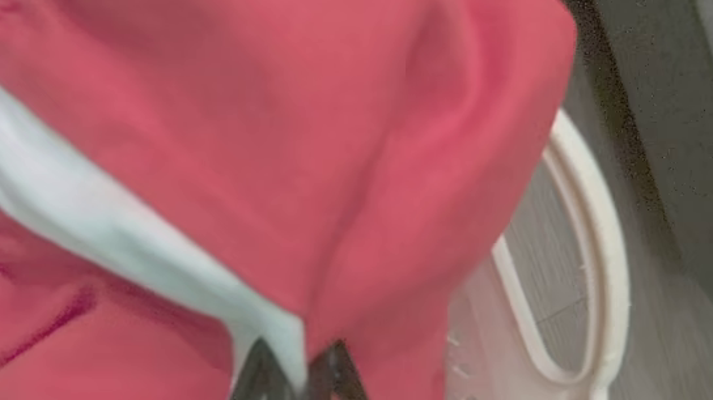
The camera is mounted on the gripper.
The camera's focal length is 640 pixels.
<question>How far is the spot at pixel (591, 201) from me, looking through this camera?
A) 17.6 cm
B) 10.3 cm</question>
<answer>A)</answer>
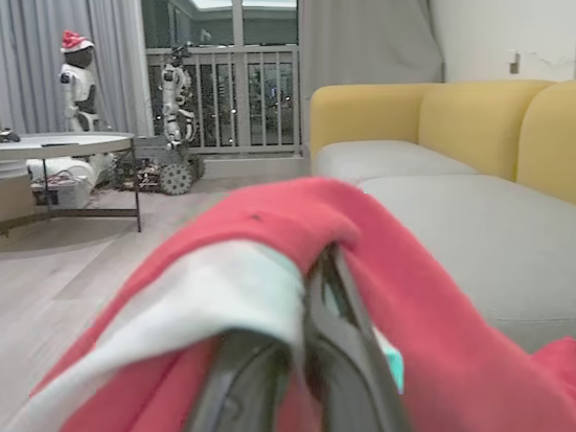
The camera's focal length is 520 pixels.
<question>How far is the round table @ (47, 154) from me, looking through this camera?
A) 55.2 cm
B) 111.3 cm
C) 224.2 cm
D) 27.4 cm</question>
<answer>C)</answer>
